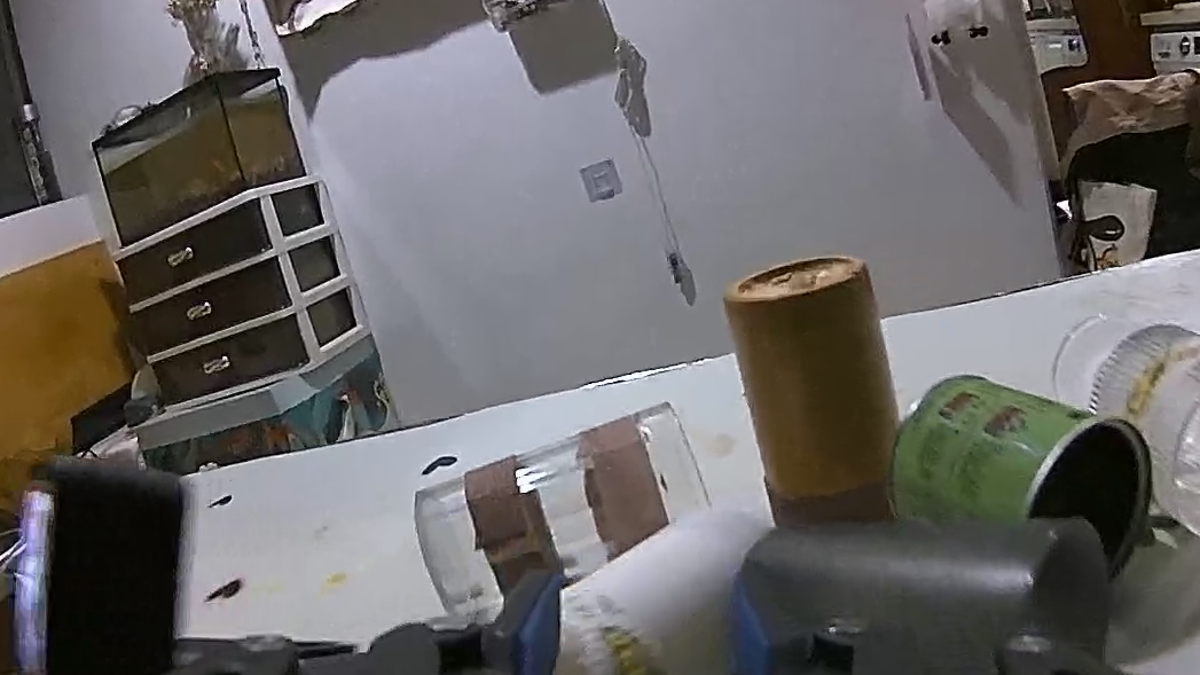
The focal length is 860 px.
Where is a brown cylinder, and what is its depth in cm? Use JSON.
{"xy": [806, 320], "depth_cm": 36.8}
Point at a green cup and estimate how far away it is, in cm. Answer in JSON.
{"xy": [985, 449], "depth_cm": 29.9}
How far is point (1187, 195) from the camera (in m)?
1.10
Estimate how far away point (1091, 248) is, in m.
1.20
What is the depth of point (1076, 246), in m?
1.21
